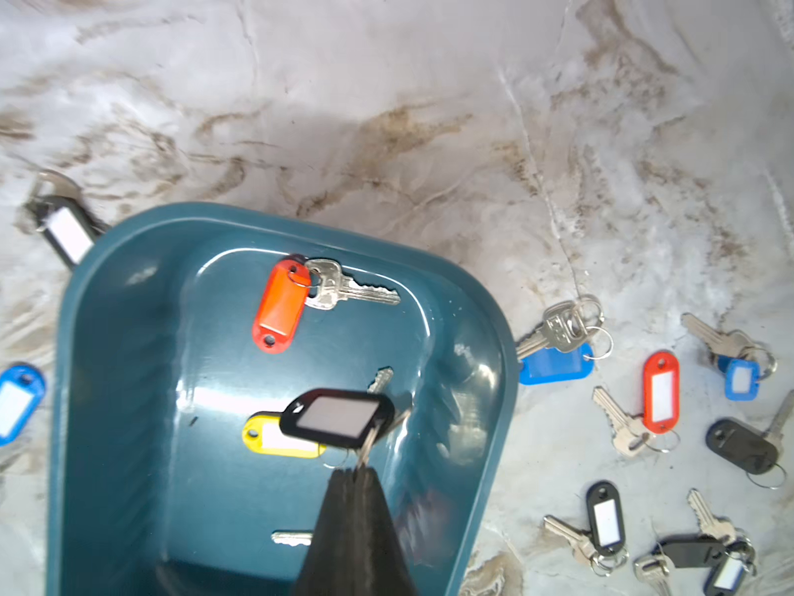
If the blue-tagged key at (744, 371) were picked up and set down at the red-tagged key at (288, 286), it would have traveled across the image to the left.
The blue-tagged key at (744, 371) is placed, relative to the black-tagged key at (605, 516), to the right in this shot.
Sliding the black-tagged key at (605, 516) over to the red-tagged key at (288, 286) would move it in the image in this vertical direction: up.
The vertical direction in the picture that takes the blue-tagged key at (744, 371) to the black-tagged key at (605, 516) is down.
